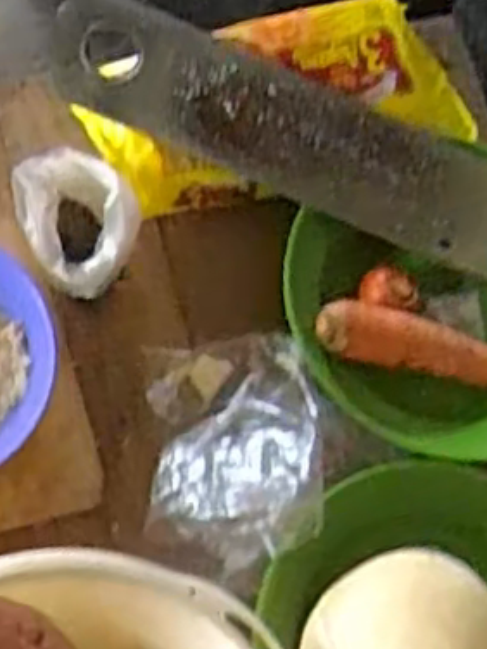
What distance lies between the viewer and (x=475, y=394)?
0.688 metres

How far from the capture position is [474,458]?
0.676m

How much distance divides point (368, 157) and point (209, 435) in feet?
0.713

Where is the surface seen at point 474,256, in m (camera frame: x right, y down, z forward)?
(0.148, -0.044, 0.708)

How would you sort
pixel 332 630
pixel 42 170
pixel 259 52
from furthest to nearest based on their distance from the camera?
pixel 259 52
pixel 42 170
pixel 332 630

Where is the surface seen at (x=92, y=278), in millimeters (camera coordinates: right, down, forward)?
(-87, -26, 612)

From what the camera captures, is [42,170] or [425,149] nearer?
[42,170]

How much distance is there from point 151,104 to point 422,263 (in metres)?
0.203

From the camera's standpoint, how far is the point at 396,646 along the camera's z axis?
53.6cm

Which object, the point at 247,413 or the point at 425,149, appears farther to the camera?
the point at 425,149

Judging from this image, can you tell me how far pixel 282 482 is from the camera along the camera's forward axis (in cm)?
58.5

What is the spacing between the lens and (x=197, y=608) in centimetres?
52.9

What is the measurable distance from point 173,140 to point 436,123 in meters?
0.183

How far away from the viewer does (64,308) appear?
643 millimetres

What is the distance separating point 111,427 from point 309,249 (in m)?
0.167

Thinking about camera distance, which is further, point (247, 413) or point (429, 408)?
point (429, 408)

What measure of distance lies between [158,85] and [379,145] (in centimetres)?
15.3

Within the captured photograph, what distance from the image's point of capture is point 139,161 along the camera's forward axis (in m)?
0.658

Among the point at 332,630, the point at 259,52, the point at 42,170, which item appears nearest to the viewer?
the point at 332,630

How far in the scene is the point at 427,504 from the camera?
2.119 feet

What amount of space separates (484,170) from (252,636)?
1.156ft

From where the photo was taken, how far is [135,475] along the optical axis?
0.635 metres

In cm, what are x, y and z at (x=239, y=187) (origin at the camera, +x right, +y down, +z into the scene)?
(-0.3, -8.6, 67.6)
